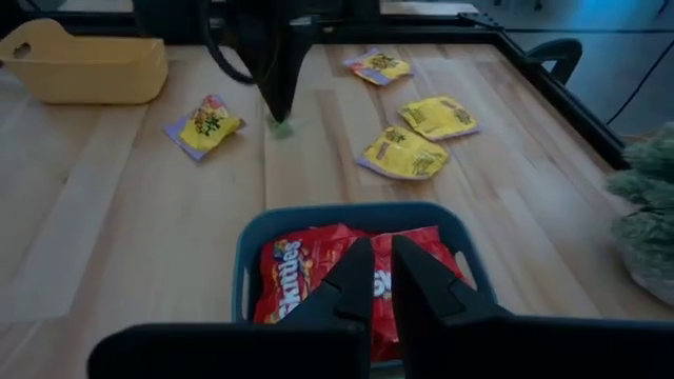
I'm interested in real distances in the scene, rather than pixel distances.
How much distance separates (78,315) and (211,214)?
0.383 ft

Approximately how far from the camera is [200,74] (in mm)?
457

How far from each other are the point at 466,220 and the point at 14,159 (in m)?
0.44

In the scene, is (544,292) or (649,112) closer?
(544,292)

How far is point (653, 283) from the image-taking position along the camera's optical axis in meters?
0.26

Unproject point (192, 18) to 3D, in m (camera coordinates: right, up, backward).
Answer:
(-0.095, 0.112, -0.220)

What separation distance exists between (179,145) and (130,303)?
0.571 feet

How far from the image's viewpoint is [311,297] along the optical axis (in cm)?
6.7

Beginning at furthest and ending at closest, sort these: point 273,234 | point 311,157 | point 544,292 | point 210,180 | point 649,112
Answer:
point 649,112 → point 311,157 → point 210,180 → point 544,292 → point 273,234

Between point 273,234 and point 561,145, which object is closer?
point 273,234

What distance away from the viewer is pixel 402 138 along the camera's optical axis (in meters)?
0.38

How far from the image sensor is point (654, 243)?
233 millimetres

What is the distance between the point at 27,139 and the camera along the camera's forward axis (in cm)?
35.2

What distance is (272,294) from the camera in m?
0.21

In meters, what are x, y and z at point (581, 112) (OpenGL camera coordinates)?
(0.306, 0.101, -0.430)

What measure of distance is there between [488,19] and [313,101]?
0.40 metres

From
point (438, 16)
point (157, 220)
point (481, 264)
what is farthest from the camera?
point (438, 16)

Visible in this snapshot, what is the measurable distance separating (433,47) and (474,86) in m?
0.12

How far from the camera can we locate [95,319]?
0.24 meters

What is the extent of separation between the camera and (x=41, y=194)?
1.007ft

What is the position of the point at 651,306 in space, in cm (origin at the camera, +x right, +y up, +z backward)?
(25.0, -9.2, -27.4)

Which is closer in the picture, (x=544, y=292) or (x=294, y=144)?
(x=544, y=292)

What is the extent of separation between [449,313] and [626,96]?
9.632ft
